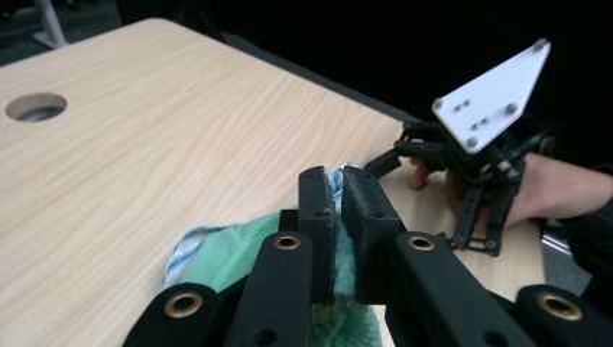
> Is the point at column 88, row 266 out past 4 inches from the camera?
Yes
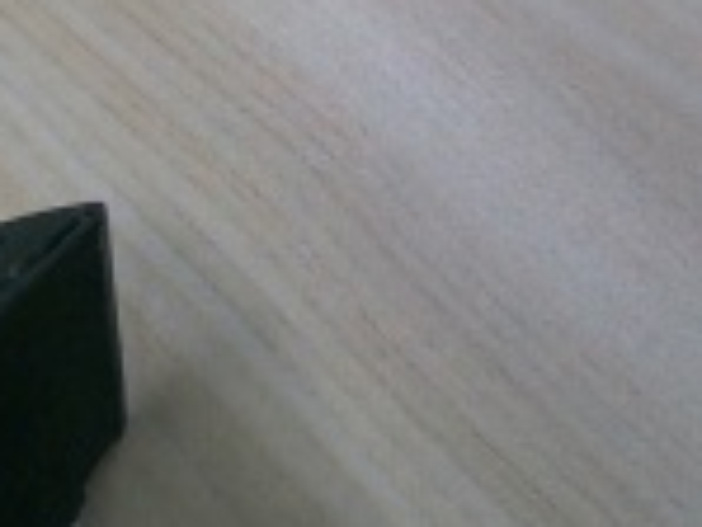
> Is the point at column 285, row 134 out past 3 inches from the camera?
Yes
